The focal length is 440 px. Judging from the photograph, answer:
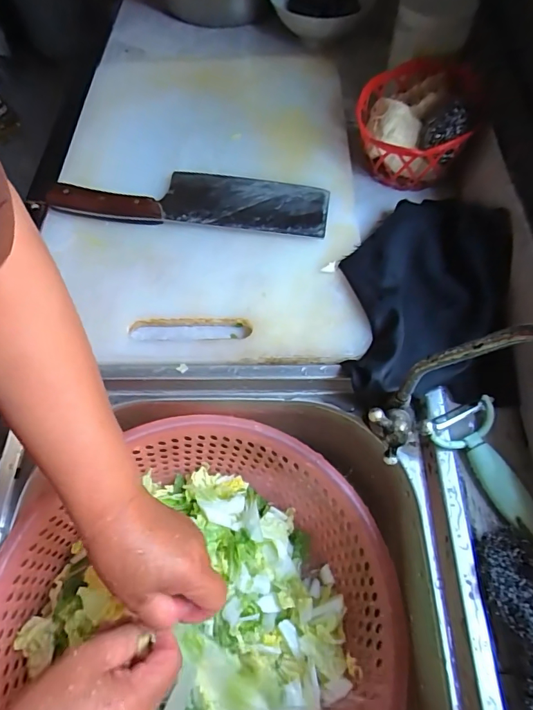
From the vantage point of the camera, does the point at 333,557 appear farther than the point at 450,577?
Yes

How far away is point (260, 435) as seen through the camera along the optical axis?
1.439ft

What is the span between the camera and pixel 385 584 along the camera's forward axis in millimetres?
401

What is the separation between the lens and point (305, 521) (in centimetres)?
48.6

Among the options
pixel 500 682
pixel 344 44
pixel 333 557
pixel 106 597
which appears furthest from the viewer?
pixel 344 44

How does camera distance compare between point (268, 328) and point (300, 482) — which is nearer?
point (268, 328)

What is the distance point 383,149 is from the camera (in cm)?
46.9

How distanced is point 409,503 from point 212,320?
0.805 ft

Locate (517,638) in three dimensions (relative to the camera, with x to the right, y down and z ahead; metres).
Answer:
(0.168, 0.190, 0.295)

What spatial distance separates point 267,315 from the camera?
1.398 feet

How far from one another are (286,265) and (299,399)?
0.454 ft

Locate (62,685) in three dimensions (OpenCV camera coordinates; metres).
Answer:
(-0.118, 0.191, 0.254)

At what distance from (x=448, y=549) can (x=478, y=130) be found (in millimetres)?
404

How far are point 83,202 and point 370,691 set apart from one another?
0.549 m

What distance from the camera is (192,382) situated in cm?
41.6

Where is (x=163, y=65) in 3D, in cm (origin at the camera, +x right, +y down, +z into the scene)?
(-14.9, -41.9, 63.6)

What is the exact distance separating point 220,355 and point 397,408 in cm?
16.4

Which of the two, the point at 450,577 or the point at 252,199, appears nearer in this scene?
the point at 450,577

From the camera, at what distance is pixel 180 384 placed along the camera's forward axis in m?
0.416

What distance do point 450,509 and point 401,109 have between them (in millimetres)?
404

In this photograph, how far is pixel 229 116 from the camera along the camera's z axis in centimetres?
57.0

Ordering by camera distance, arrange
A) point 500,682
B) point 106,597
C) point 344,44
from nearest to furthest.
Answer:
point 500,682, point 106,597, point 344,44

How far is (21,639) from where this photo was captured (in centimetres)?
35.5
